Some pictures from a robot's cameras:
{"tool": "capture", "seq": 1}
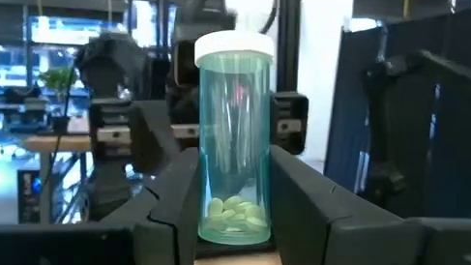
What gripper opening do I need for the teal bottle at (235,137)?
About 23 millimeters, judging by the image.
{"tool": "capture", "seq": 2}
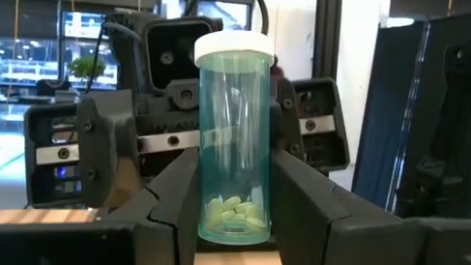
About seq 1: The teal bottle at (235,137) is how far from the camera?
The camera is 98 millimeters from the teal bottle at (235,137).
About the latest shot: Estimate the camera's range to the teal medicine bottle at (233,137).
Somewhere near 96 millimeters.
